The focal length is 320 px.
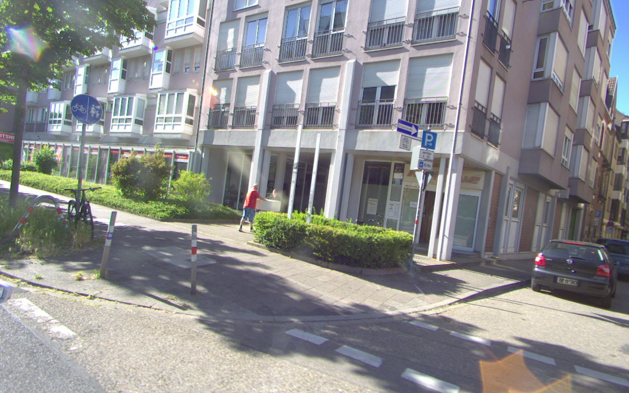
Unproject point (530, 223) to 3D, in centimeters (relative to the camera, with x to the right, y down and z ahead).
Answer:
(1060, 86, 1599)

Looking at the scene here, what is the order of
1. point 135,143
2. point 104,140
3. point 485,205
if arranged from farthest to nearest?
point 104,140 > point 135,143 > point 485,205

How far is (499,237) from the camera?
12.9 meters

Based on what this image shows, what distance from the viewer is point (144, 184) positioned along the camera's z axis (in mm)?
12580

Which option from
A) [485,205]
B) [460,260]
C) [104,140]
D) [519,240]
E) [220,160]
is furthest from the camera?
[104,140]

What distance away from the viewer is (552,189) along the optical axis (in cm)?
1760

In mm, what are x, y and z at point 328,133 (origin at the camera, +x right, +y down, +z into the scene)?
(483, -2668, 12548)

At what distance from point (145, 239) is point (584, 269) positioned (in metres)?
10.5

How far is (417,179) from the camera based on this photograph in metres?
12.6

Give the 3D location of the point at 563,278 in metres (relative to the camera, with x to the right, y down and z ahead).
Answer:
(6.13, 1.75, 8.00)

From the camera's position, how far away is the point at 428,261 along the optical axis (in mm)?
9786

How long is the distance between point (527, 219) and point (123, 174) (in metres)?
18.2

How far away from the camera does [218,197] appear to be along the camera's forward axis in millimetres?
17841

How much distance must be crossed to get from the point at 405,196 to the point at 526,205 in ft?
22.2

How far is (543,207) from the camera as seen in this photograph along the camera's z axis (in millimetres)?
17571

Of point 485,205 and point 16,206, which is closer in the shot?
point 16,206

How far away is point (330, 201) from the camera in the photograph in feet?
40.7

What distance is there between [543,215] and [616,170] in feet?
94.8

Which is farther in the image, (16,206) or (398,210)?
(398,210)

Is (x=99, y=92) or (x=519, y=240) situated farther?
(x=99, y=92)

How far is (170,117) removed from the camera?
19239mm

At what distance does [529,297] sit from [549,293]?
1337 millimetres

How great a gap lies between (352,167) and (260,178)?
14.6ft
